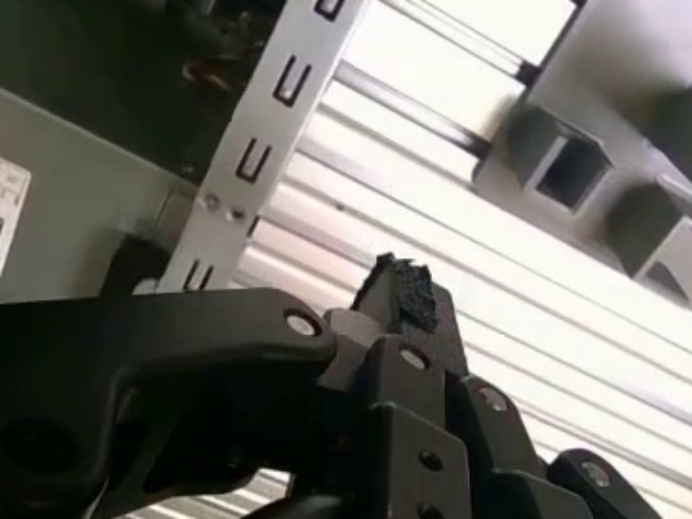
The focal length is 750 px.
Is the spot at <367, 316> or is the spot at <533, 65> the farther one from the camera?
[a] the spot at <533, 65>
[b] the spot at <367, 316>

a

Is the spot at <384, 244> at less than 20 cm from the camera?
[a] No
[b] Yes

a

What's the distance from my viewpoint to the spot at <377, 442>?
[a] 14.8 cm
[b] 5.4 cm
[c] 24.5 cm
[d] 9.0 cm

d

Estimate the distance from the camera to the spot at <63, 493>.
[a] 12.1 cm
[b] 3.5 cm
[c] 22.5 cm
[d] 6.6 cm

d

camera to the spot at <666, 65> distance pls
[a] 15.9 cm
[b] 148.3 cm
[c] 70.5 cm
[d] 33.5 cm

d

